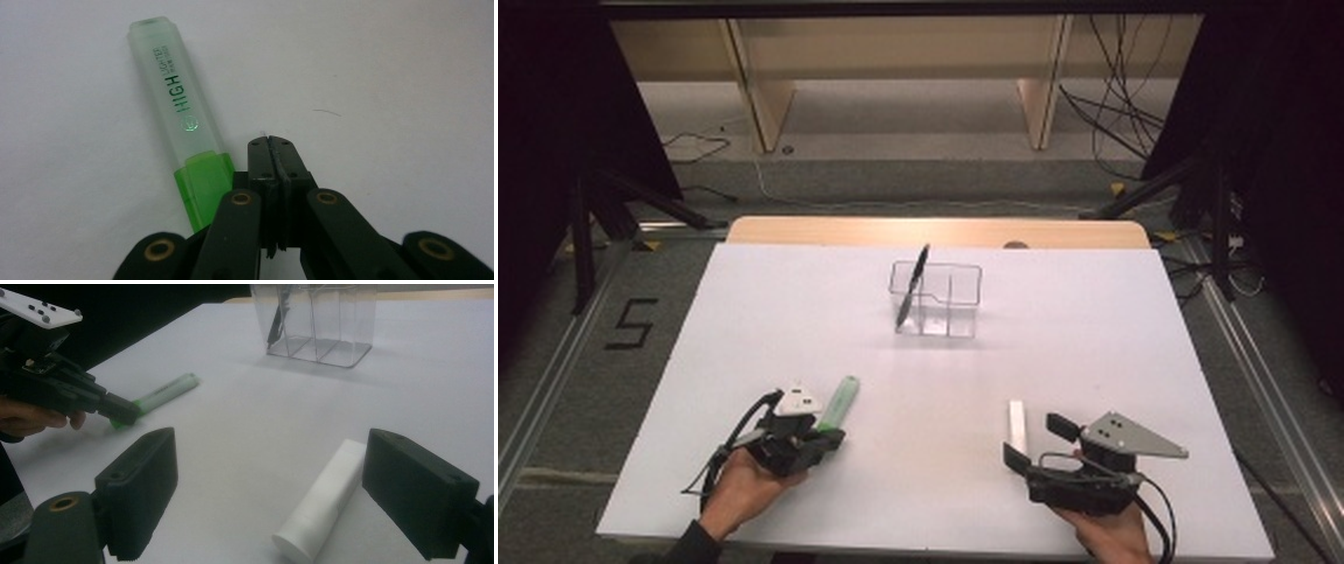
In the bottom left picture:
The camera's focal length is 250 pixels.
Between the matte white cylinder seen at 323,506 and the point at 366,442, the greater distance from the camera belongs to the point at 366,442.
Between the point at 309,404 and the point at 218,507, the greater distance from the camera belongs to the point at 309,404.
Between the point at 408,344 and the point at 479,355, the greater distance from the camera belongs to the point at 408,344.
